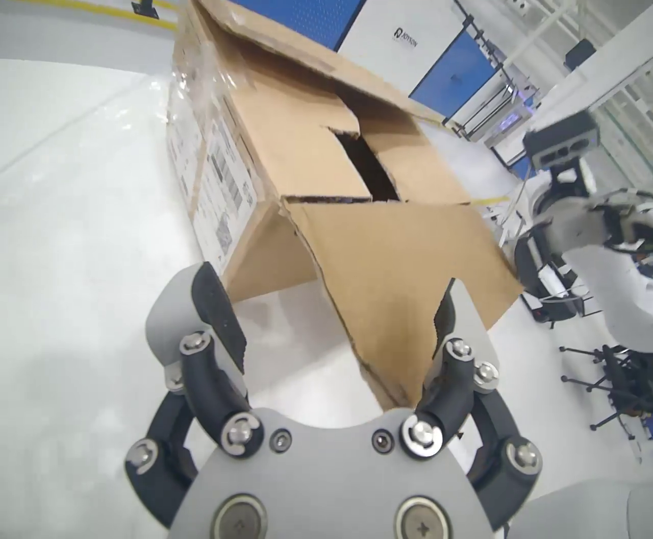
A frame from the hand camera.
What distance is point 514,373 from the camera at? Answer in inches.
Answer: Approximately 71.5 in
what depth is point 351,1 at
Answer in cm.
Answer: Approximately 178.2 cm
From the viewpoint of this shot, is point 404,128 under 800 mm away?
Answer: Yes
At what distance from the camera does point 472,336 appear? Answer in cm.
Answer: Approximately 9.4 cm
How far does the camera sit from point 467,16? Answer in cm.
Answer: Approximately 221.5 cm
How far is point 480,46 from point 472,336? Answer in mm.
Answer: Approximately 4179 mm
